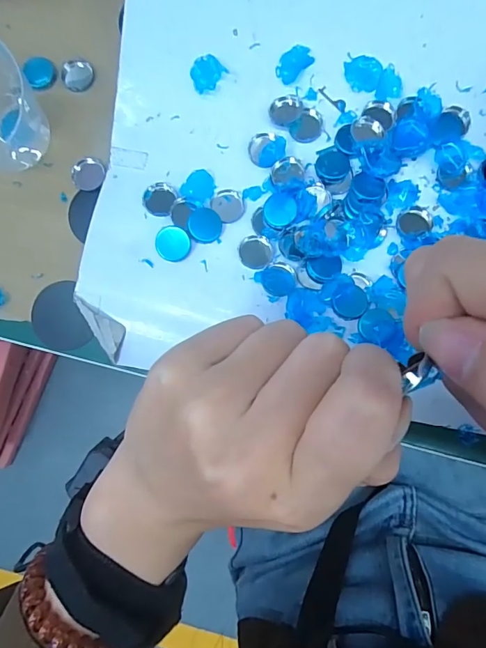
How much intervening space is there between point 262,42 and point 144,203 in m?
0.111

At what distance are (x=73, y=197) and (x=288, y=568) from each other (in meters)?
0.353

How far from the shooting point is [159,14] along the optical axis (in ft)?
0.737

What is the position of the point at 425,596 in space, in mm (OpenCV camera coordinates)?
(131, 195, 301)

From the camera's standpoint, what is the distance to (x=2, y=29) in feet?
0.804

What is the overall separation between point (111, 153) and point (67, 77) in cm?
5.2

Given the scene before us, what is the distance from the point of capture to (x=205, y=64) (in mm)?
232

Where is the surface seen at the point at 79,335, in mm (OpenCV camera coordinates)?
(-90, 6, 232)

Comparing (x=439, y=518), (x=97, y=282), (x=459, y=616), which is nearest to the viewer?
(x=97, y=282)

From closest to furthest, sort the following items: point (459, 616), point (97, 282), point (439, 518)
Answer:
point (97, 282)
point (459, 616)
point (439, 518)

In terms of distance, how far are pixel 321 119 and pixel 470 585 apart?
1.173 feet

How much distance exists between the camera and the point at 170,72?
0.232m

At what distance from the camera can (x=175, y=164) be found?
23.8cm

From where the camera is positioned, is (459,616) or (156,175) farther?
(459,616)

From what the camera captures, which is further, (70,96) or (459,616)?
(459,616)

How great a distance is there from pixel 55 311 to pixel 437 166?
225 millimetres

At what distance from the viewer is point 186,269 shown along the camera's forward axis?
8.84 inches

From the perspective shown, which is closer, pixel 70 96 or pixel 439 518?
pixel 70 96

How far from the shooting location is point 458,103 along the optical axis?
0.231 metres

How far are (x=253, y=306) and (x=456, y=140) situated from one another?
0.143 m

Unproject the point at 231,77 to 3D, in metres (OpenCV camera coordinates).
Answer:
(-0.006, -0.138, 0.235)

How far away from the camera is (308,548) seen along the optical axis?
0.370 meters

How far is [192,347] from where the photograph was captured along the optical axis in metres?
0.131
